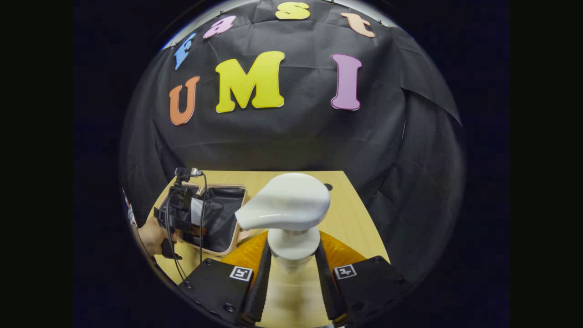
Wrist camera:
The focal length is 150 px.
In camera coordinates, the white pump bottle at 284,200 has a depth of 77 millimetres.
The distance between the lens and the spot at 361,249 is 365 millimetres.
The spot at 372,99 lies at roughly 587 millimetres from the camera.
The estimated distance from the spot at 259,189 to the white pump bottle at 284,200 is 591 millimetres.
A string stretched from the spot at 291,201 to the spot at 265,268 would measure 64 millimetres.
